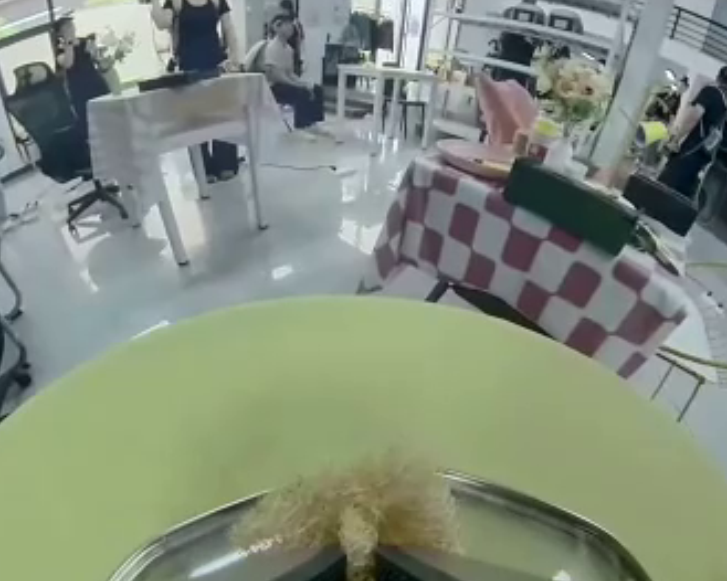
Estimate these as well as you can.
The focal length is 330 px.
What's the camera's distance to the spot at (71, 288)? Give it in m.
1.444 m
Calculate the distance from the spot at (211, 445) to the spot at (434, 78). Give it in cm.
397.9 cm
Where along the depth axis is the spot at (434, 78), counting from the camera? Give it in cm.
331.9 cm
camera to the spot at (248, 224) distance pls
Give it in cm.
195.5 cm
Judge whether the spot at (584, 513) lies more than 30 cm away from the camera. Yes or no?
no
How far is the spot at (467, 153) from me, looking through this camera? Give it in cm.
82.4 cm
